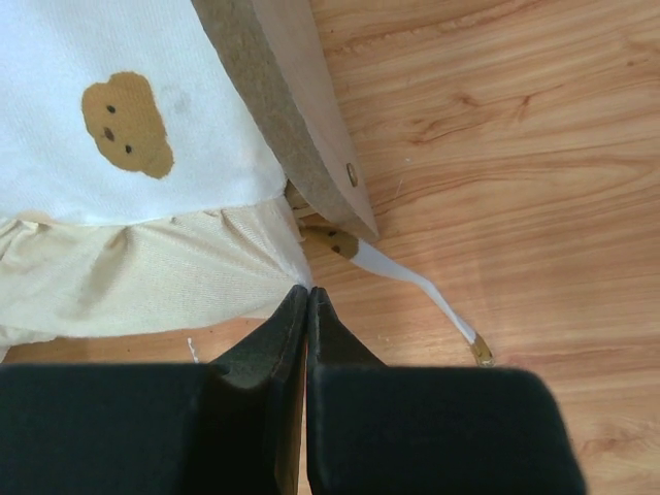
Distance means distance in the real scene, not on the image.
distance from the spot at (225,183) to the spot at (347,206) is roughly 5.3 cm
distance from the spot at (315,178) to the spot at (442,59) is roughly 21.5 cm
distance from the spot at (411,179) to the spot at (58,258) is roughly 21.9 cm
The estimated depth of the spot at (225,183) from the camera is 16.8 cm.
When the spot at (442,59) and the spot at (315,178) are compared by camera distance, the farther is the spot at (442,59).
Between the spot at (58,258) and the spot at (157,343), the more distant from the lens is the spot at (157,343).
